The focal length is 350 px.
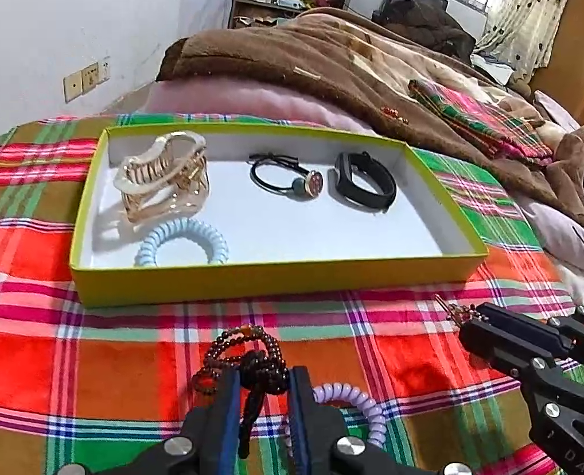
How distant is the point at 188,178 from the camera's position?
224mm

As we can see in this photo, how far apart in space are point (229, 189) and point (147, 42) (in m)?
1.391

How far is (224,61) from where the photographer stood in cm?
46.4

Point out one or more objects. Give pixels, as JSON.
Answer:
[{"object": "beaded bracelet", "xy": [245, 357]}]

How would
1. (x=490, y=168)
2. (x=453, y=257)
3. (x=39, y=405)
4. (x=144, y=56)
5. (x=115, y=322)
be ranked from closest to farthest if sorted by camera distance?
(x=39, y=405)
(x=115, y=322)
(x=453, y=257)
(x=490, y=168)
(x=144, y=56)

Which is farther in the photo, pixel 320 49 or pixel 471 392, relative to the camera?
pixel 320 49

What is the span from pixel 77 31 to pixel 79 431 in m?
1.186

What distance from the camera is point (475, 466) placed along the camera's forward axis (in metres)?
0.152

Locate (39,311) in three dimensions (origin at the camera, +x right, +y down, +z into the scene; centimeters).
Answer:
(-13.8, 3.6, 15.4)

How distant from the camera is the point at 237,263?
0.174m

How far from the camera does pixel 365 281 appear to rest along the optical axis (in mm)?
217

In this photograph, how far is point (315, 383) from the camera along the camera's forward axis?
17.1cm

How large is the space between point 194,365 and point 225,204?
12.6 cm

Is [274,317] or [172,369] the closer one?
[172,369]

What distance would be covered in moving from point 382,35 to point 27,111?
159.0 centimetres

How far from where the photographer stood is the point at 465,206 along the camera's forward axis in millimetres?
346

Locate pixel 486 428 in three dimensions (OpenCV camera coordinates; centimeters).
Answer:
(12.4, 11.2, 17.1)

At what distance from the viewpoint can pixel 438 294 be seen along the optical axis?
24.2 cm
